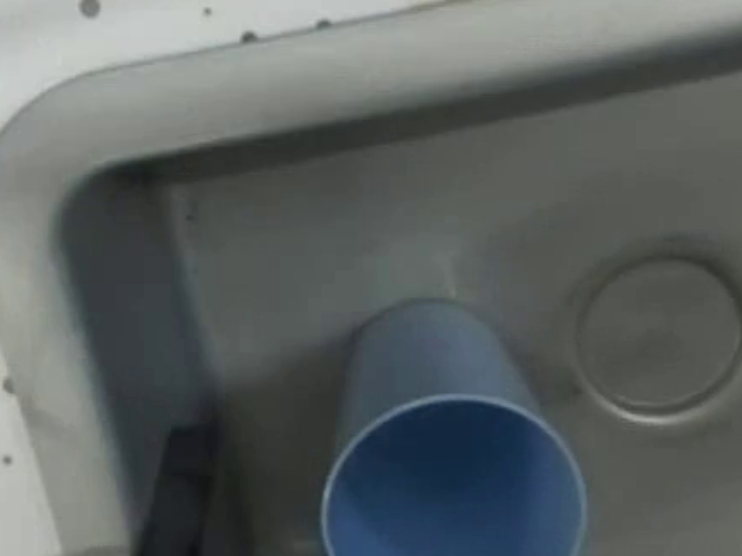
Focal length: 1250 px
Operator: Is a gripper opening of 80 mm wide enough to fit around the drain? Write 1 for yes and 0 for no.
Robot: 1
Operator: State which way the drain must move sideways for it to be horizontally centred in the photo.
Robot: left
